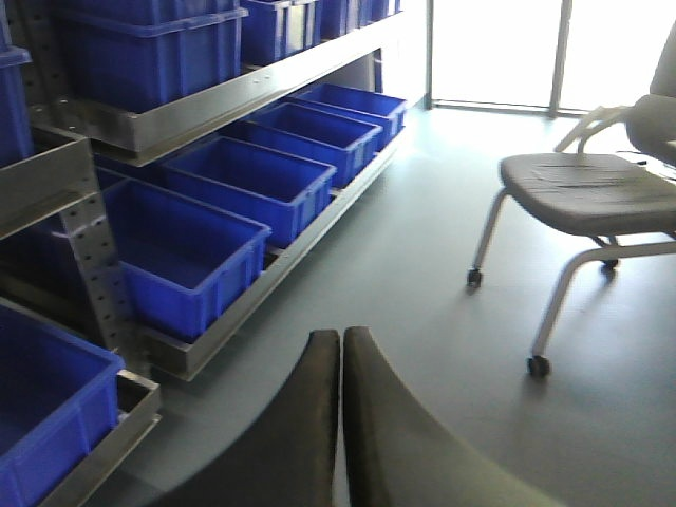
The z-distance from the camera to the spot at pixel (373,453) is 7cm.
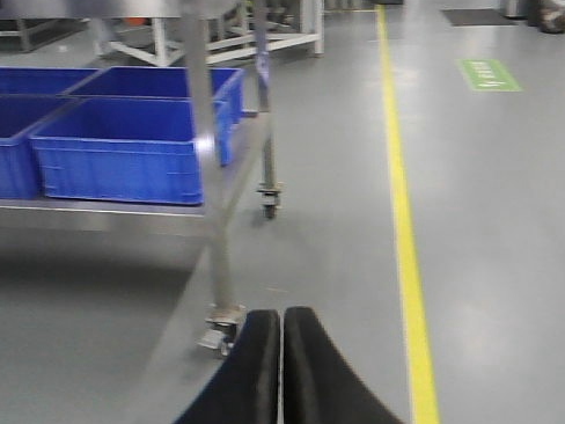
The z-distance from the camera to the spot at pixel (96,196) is 144cm.
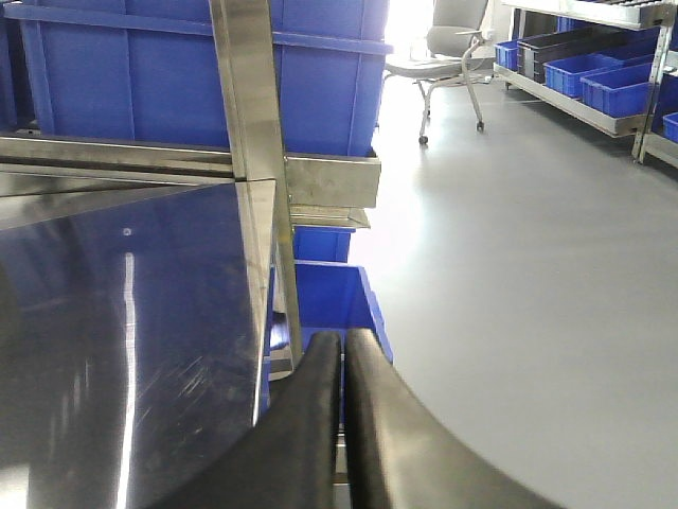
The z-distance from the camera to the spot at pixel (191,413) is 32cm.
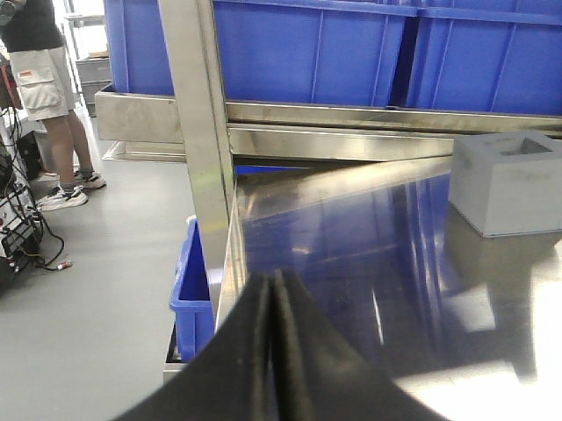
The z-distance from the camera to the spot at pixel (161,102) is 64cm.
